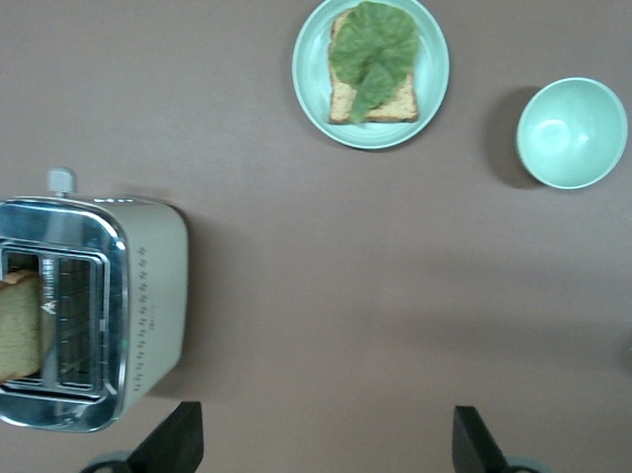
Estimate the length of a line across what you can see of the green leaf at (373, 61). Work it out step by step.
Physical span ≈ 10.0 cm
Edges: (337, 34), (400, 82)
Span in the image = √((400 − 337)² + (82 − 34)²) = 79 px
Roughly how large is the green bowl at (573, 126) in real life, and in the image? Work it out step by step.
Physical span ≈ 13.4 cm
Edges: (572, 78), (572, 188)
Span in the image = 188 − 78 = 110 px
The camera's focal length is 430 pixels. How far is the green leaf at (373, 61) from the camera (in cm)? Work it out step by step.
Depth = focal length × physical span ÷ span in the image = 430 × 10.0 ÷ 79 = 54.4 cm
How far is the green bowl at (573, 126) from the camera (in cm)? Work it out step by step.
Depth = focal length × physical span ÷ span in the image = 430 × 13.4 ÷ 110 = 52.4 cm
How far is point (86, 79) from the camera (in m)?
0.567
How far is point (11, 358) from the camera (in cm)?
42.6
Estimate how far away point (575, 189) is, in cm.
53.7
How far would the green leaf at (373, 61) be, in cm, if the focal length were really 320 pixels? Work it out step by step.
Depth = focal length × physical span ÷ span in the image = 320 × 10.0 ÷ 79 = 40.5 cm
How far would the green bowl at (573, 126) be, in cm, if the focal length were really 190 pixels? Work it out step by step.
Depth = focal length × physical span ÷ span in the image = 190 × 13.4 ÷ 110 = 23.1 cm
